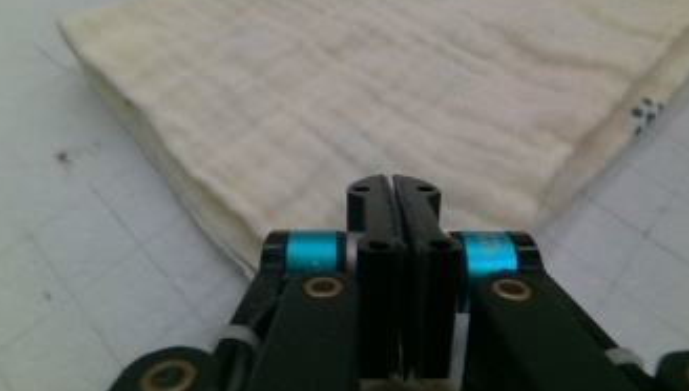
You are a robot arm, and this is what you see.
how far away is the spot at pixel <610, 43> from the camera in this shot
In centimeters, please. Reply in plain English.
The estimated depth of the spot at pixel <610, 43> from the camera is 16.5 centimetres.

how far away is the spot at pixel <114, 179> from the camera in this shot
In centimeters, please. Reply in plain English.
The estimated depth of the spot at pixel <114, 179> from the camera is 12.8 centimetres.

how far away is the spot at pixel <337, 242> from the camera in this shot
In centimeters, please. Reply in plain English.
The estimated depth of the spot at pixel <337, 242> from the camera is 8.4 centimetres.

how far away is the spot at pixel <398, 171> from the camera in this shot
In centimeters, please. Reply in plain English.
The estimated depth of the spot at pixel <398, 171> from the camera is 13.1 centimetres.

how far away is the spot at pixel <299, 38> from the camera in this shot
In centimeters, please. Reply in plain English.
The estimated depth of the spot at pixel <299, 38> from the camera is 16.0 centimetres.

